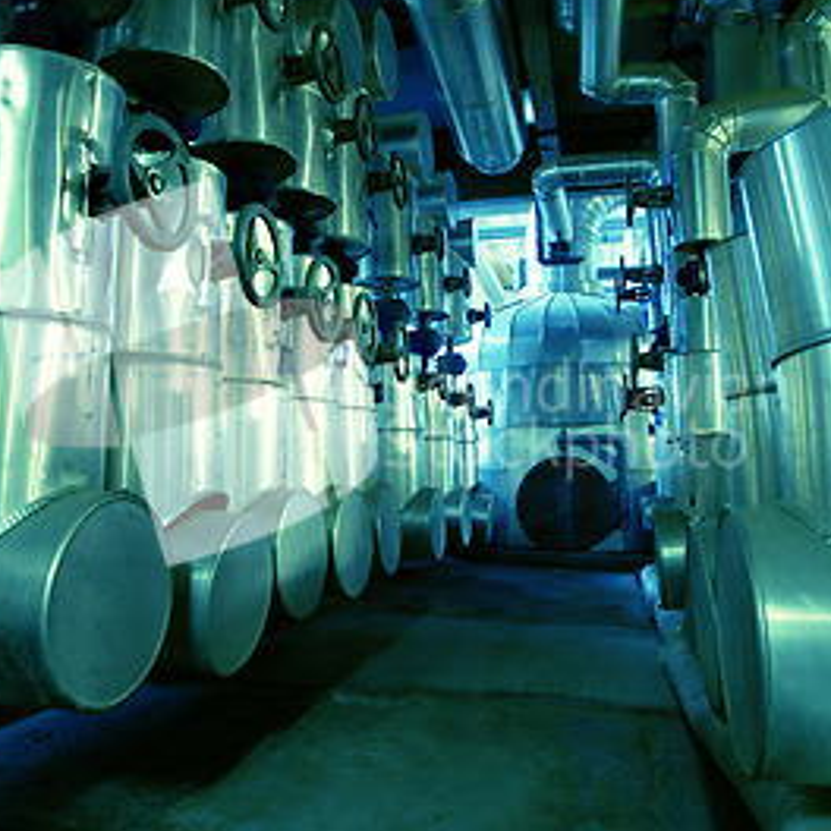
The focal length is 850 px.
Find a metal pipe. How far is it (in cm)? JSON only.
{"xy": [4, 319], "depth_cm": 145.8}
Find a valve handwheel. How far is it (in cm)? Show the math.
Location: (155, 184)
Edge pixels: (143, 114), (168, 250)
Size in the image = sqrt((168 - 143)**2 + (250 - 114)**2) = 138 px
Physical size ~ 28.0 cm
Distance = focal length * physical size / size in the image = 850 * 28.0 / 138 = 172.5 cm
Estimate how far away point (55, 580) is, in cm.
138.2
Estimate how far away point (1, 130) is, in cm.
149.7
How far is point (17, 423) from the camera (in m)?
1.461
